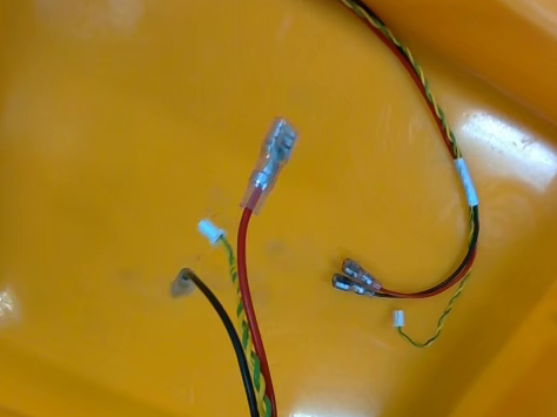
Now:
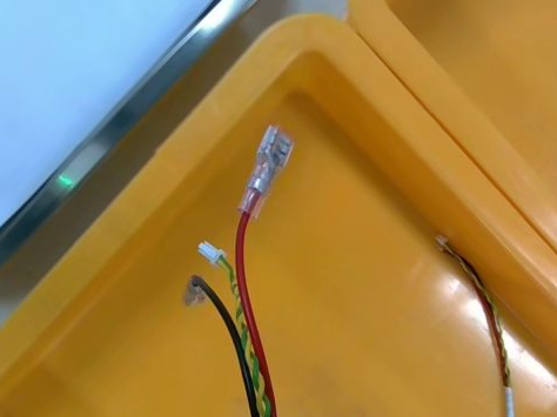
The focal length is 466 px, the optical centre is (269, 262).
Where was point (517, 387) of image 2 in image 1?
[470, 154]
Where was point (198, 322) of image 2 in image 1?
[33, 191]
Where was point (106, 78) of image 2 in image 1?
out of view
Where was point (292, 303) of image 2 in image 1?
[136, 130]
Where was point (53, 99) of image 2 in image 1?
out of view
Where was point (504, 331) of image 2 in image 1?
[429, 81]
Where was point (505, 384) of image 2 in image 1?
[454, 156]
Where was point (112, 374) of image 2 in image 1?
out of view
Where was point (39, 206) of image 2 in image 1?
out of view
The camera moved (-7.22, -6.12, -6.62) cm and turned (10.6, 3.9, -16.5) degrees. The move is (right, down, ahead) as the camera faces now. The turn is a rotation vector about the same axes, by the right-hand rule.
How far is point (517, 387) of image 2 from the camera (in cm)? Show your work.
Match in image 1: (470, 154)
Lens distortion: small
With the camera's turn undone = (470, 154) rotated by (-10.6, -3.9, 16.5) degrees = (440, 297)
Disparity in y = 297 - 387 = -90 px
Pixels from centre = 297 - 262 = 35 px
Depth = (focal length * move down - pixels from centre * move ahead) / disparity = (466 * (-6.12) - 35 * (-6.62)) / (-90) = (-2851.92 - (-231.7)) / (-90) = -2620.22 / (-90) = 29.1 cm
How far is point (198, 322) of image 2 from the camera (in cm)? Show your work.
Match in image 1: (33, 191)
Lens distortion: small
With the camera's turn undone = (33, 191) rotated by (-10.6, -3.9, 16.5) degrees = (17, 206)
Disparity in x = 17 - 198 = -181 px
Pixels from centre = 17 - 269 = -252 px
Depth = (focal length * move right - pixels from centre * move ahead) / disparity = (466 * (-7.22) - (-252) * (-6.62)) / (-181) = (-3364.52 - 1668.24) / (-181) = -5032.76 / (-181) = 27.8 cm
